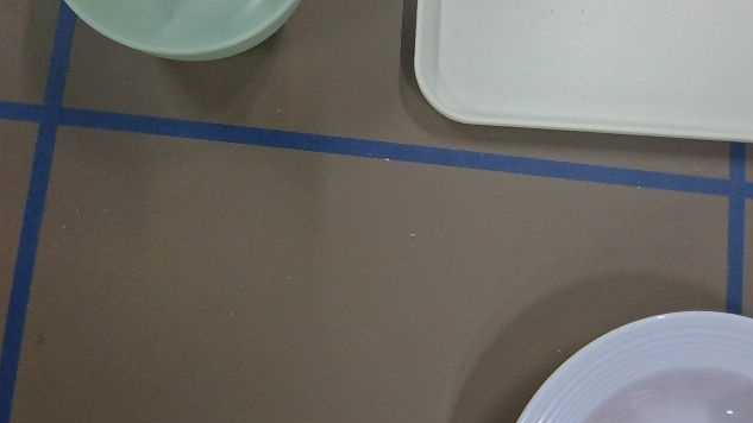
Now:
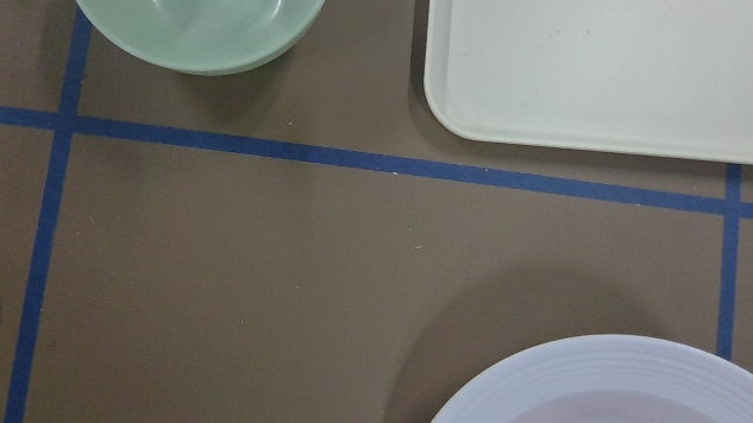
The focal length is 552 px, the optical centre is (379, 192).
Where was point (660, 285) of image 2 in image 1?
[664, 270]
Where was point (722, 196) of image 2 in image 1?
[726, 177]
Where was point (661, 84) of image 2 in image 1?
[660, 63]
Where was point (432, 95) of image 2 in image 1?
[423, 78]
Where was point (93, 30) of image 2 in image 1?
[77, 20]
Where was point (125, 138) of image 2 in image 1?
[111, 129]
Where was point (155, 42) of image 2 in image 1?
[138, 29]
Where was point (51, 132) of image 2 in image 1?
[36, 124]
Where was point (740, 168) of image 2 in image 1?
[744, 147]
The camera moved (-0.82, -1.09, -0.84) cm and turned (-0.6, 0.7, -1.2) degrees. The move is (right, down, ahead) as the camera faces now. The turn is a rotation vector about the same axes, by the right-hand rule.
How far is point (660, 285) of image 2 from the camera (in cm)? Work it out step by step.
Same point in image 1: (664, 270)
Lens distortion: small
With the camera's turn undone = (664, 270) rotated by (0.6, -0.7, 1.2) degrees = (653, 269)
Parallax in y = 269 - 285 = -16 px
Pixels from centre = 269 - 192 = 77 px
Depth = (focal length * move down - pixels from centre * move ahead) / parallax = (552 * (-1.09) - 77 * (-0.84)) / (-16) = (-601.68 - (-64.68)) / (-16) = -537 / (-16) = 33.6 cm
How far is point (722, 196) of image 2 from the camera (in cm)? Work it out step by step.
Same point in image 1: (726, 177)
Lens distortion: small
With the camera's turn undone = (726, 177) rotated by (0.6, -0.7, 1.2) degrees = (717, 178)
Parallax in y = 178 - 196 = -18 px
Pixels from centre = 178 - 192 = -14 px
Depth = (focal length * move down - pixels from centre * move ahead) / parallax = (552 * (-1.09) - (-14) * (-0.84)) / (-18) = (-601.68 - 11.76) / (-18) = -613.44 / (-18) = 34.1 cm
